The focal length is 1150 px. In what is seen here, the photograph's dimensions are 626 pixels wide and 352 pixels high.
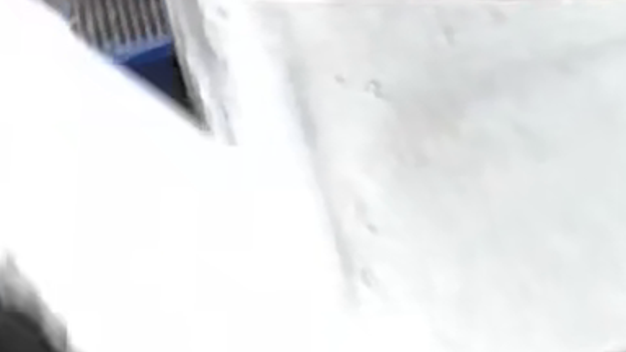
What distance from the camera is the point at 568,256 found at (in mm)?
327

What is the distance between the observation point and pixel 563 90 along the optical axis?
340 mm

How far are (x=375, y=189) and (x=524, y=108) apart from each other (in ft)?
0.166

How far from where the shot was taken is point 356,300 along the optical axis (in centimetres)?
32.4

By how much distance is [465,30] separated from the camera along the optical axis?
352 mm

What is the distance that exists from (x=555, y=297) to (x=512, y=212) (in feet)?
0.090

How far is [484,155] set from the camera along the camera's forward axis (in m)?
0.337

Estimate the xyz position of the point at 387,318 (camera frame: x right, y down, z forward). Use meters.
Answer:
(0.021, 0.040, 0.323)

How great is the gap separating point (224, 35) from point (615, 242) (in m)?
0.132

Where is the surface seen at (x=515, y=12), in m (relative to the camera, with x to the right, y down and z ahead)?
(0.063, -0.051, 0.353)

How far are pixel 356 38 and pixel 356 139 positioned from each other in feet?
0.109

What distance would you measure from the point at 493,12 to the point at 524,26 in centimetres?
1.1

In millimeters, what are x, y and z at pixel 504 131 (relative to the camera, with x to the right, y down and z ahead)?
(57, -13, 338)

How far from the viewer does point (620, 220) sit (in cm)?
32.9

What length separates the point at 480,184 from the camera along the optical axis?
13.16 inches

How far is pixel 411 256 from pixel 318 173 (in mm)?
36

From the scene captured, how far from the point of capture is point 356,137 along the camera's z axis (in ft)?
1.114

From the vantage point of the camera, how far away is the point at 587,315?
0.322 meters
